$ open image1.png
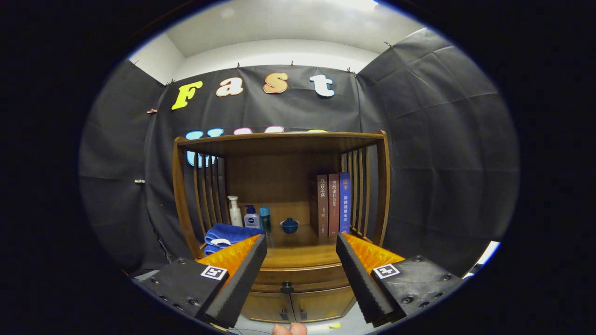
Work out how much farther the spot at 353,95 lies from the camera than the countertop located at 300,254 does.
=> 0.640 metres
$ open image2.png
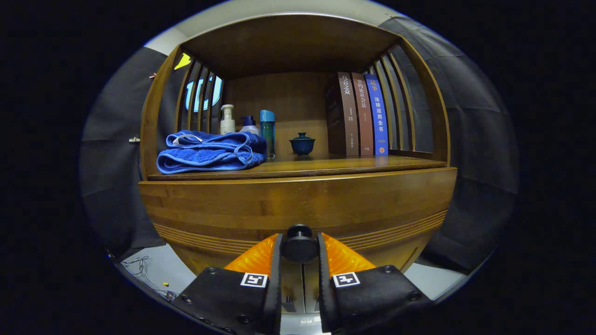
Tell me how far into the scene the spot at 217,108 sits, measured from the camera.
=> 0.445 metres
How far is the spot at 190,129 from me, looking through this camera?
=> 0.293 metres
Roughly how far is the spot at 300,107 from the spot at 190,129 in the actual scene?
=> 0.358 metres
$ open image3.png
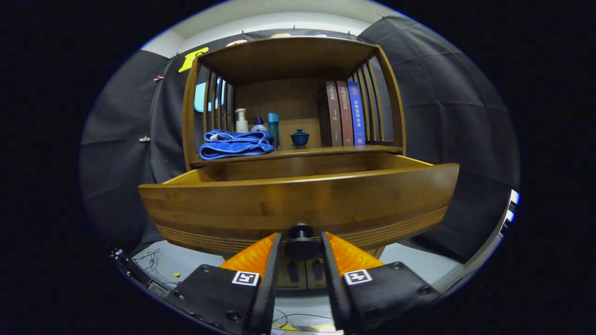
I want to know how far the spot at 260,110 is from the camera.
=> 0.600 metres
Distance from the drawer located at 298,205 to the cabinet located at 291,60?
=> 0.547 metres
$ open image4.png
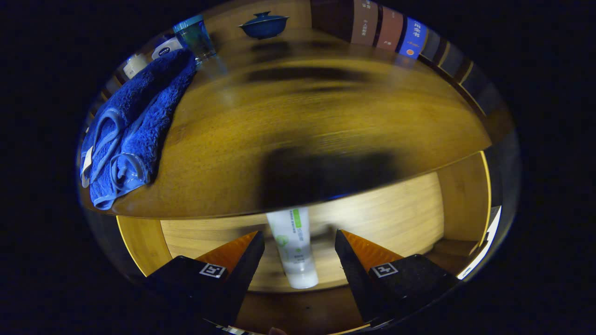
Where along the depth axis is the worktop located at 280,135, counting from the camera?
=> 0.073 metres
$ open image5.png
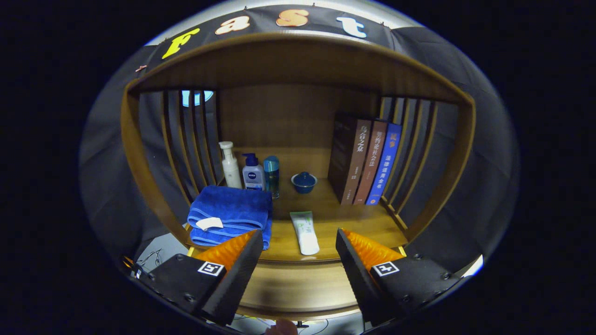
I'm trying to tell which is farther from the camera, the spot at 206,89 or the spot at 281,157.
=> the spot at 281,157
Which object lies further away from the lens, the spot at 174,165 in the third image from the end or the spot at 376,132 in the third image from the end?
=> the spot at 174,165 in the third image from the end
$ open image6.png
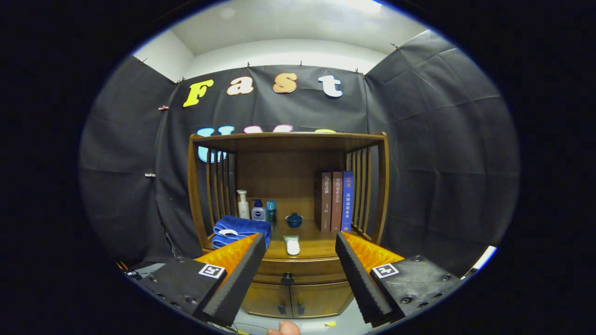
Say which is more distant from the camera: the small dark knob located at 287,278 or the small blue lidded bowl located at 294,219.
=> the small blue lidded bowl
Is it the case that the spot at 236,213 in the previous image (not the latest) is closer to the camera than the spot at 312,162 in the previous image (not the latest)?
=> yes
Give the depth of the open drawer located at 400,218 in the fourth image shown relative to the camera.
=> 0.171 metres
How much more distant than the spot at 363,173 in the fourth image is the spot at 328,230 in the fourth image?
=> 0.104 metres
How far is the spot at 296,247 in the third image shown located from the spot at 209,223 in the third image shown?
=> 0.106 metres
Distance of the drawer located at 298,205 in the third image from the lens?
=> 0.143 metres
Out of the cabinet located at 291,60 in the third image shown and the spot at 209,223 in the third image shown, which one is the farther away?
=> the cabinet located at 291,60 in the third image shown
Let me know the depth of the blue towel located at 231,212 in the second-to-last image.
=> 0.285 metres
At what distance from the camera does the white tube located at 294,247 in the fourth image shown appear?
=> 0.141 metres
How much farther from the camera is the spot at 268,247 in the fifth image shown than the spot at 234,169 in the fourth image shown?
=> 0.206 metres
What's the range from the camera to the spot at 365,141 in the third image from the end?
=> 0.072 metres
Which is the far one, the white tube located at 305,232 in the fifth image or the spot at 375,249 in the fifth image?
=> the white tube located at 305,232 in the fifth image
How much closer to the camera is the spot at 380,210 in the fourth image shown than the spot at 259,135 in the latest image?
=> 0.187 metres
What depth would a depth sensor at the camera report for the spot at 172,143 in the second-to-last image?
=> 0.240 metres
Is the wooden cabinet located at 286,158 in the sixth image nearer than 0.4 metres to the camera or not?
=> no
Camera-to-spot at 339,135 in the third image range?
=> 0.484 metres
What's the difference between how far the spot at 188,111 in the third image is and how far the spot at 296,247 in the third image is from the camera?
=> 0.149 metres
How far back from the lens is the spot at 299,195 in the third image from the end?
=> 0.069 metres
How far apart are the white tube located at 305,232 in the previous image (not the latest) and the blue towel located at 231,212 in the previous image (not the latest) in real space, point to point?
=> 0.161 metres
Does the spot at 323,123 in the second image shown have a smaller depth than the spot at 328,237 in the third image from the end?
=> no
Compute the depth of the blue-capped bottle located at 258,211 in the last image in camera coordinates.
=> 0.587 metres
